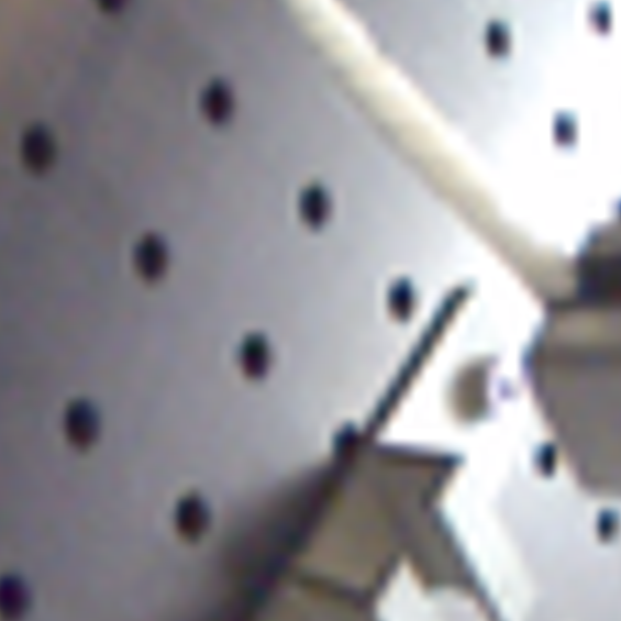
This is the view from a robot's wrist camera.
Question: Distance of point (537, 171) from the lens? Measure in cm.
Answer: 25.2 centimetres

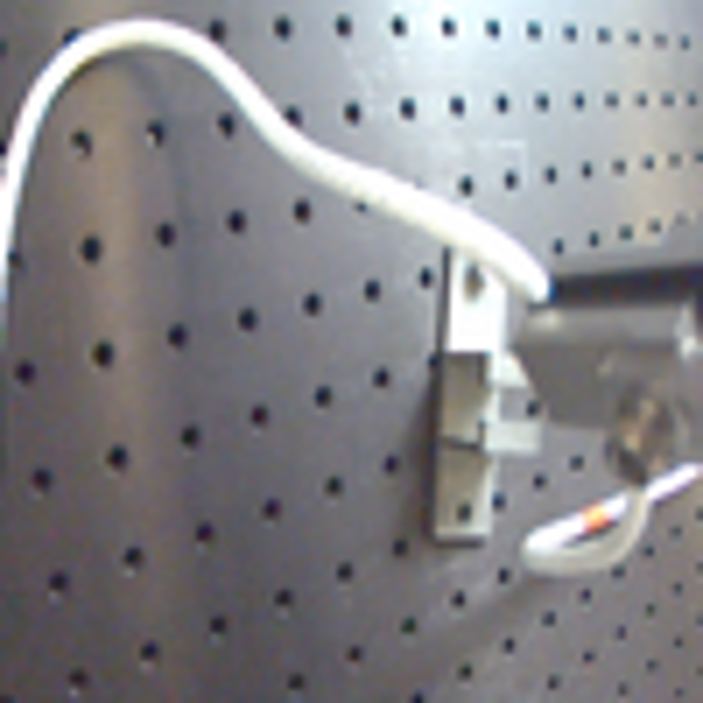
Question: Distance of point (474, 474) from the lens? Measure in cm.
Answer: 29.1 centimetres

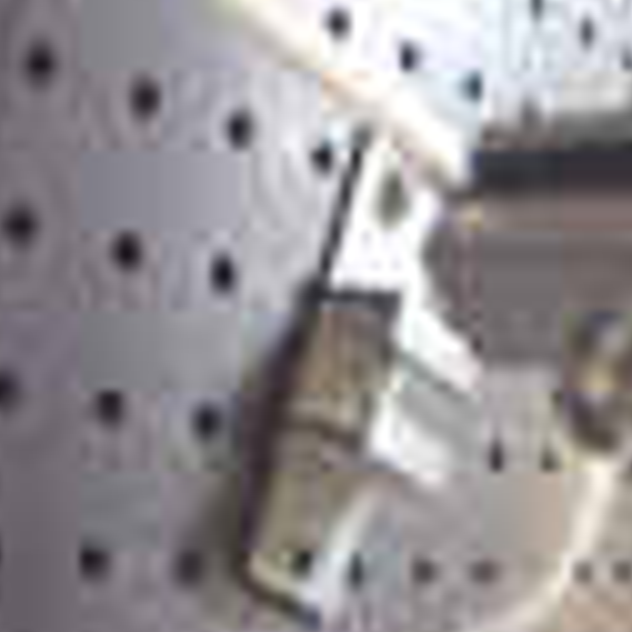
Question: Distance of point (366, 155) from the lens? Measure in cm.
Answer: 25.5 centimetres

